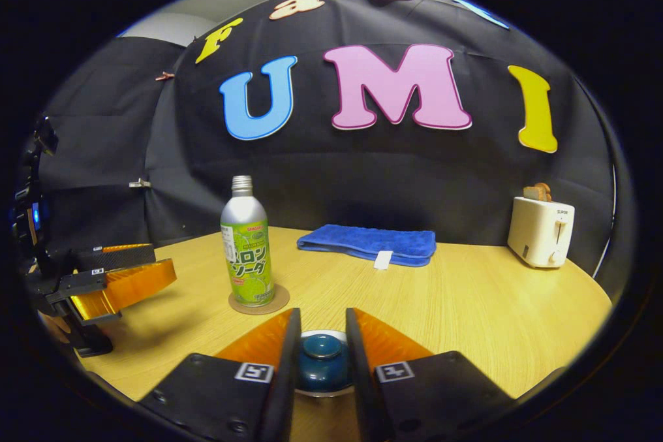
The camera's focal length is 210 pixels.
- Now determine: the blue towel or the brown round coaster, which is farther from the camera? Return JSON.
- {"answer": "blue towel"}
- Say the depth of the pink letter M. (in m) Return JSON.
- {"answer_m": 0.387}
